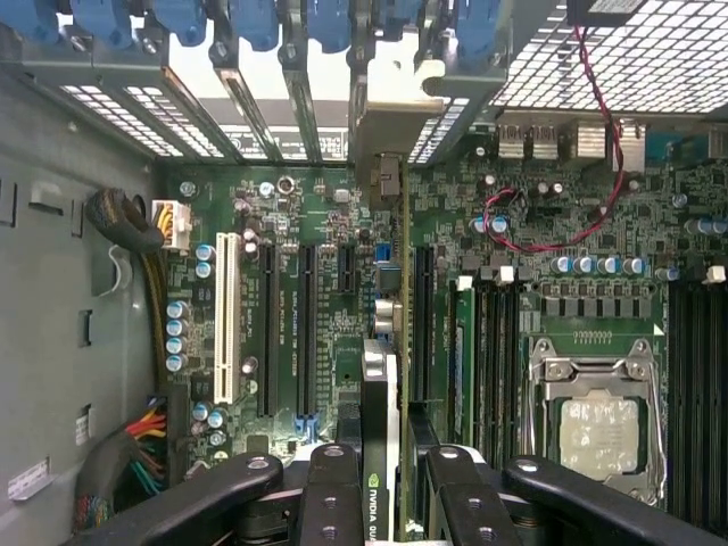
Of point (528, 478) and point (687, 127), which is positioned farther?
point (687, 127)

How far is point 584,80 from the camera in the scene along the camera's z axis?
0.584ft

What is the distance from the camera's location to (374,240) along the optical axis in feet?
0.791

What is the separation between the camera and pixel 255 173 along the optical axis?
239mm

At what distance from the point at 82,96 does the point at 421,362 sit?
18.8 cm

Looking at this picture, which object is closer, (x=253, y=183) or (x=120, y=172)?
(x=120, y=172)

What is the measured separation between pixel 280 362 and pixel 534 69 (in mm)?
179

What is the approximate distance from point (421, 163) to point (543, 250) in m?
0.083

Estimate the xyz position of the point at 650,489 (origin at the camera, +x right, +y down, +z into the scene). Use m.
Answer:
(0.157, 0.116, 0.242)

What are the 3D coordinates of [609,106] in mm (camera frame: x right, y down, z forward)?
(114, -79, 205)

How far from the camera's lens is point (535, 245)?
0.245 m

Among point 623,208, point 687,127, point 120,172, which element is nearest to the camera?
point 120,172

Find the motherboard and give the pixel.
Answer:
(535, 262)

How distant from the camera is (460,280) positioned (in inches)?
8.79

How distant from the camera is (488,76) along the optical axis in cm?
13.4

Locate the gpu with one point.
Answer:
(381, 393)

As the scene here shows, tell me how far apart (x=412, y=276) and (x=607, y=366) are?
0.118m

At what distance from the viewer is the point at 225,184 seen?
0.238 meters

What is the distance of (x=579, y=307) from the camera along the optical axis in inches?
9.52
